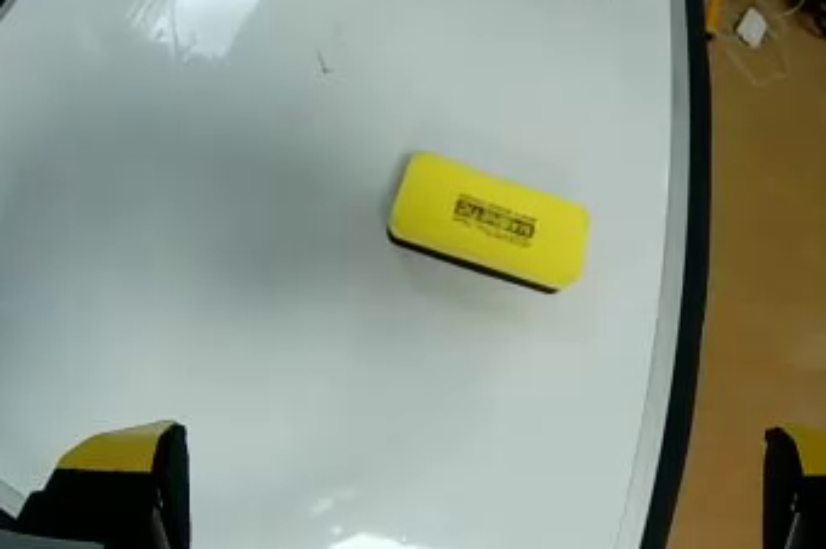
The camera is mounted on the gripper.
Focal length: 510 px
Would a 2.2 cm slot accommodate the yellow eraser at x=460, y=214 widthwise? Return JSON.
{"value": false}
Work out how long the yellow eraser at x=460, y=214 is. Give it in centimetres. Return JSON.
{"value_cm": 10.9}
